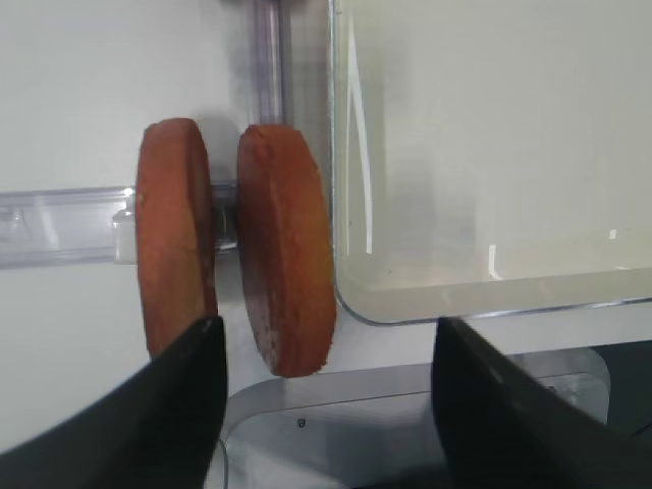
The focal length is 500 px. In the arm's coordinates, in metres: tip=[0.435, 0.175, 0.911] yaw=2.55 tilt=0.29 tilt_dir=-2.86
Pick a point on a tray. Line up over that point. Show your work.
Tray: pixel (492, 121)
Going straight down, the gripper lands at: (311, 299)
Error right in the picture ≈ 0.110 m
Error up in the picture ≈ 0.057 m
Picture right, in the arm's axes = (cos(yaw), sin(yaw)) = (cos(2.55), sin(2.55)) = (-0.830, 0.558)
Picture up, in the arm's axes = (-sin(yaw), cos(yaw)) = (-0.558, -0.830)
Move = error right × picture right + error up × picture up = 0.110 × (-0.830, 0.558) + 0.057 × (-0.558, -0.830) = (-0.123, 0.014) m
Target = tip + move = (0.435, 0.175) + (-0.123, 0.014) = (0.312, 0.189) m
Length of the move = √((-0.123)² + 0.014²) = 0.124 m
Lined up already (within 0.02 m)? 0.124 ≥ 0.02, so no
